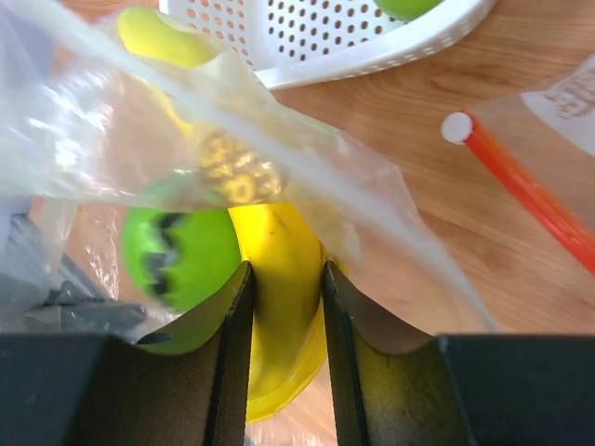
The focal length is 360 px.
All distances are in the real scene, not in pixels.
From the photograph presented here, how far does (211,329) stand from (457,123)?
0.557 ft

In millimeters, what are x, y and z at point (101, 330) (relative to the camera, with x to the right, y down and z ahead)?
(-120, 68, 224)

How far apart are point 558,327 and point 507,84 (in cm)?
14.9

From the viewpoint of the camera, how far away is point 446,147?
238mm

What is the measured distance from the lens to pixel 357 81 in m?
0.270

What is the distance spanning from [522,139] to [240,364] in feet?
0.520

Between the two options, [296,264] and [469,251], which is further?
[469,251]

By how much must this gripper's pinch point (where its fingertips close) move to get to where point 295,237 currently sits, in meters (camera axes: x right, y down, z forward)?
(0.002, -0.014, -0.012)

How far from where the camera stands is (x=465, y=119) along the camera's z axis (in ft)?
0.611

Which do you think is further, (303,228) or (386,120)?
(386,120)

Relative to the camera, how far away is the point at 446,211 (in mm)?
240

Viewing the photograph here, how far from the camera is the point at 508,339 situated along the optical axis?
0.112 ft

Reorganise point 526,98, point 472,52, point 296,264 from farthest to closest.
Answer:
point 472,52 → point 526,98 → point 296,264

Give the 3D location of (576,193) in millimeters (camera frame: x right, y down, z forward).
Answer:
(121, -12, 152)

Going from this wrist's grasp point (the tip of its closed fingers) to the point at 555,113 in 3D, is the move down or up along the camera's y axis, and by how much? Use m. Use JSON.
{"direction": "up", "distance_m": 0.064}

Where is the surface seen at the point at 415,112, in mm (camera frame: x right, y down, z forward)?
(84, -75, 248)

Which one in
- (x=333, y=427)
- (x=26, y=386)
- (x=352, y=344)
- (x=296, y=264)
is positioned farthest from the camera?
(x=333, y=427)

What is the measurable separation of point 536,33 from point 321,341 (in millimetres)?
213

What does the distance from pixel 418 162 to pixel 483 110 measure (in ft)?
0.228

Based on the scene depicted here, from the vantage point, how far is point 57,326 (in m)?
0.215

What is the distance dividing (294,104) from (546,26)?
17.5 centimetres

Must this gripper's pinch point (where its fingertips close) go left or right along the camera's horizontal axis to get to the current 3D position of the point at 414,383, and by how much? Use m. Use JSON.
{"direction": "right", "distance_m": 0.016}

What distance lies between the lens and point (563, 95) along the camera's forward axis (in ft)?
0.468

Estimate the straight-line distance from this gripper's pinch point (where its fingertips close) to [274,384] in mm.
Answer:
46

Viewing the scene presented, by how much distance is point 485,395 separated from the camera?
0.031 metres

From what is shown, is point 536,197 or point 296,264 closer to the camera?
point 296,264

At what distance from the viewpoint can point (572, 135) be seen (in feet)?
0.469
